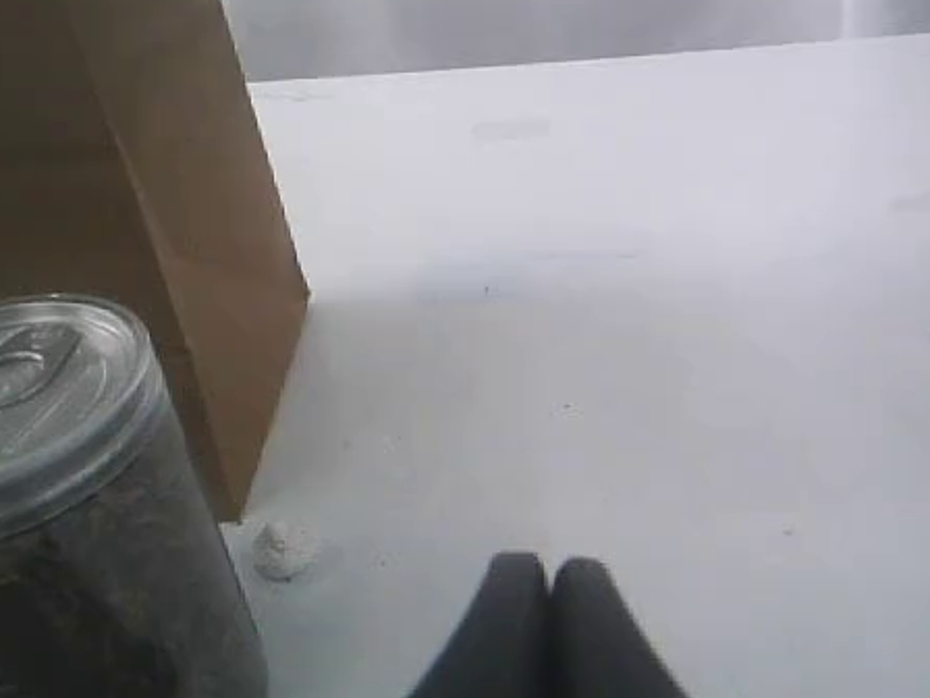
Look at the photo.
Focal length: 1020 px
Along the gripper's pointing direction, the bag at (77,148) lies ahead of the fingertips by 19 centimeters.
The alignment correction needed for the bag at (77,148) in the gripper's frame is 13 centimeters left and 3 centimeters up.
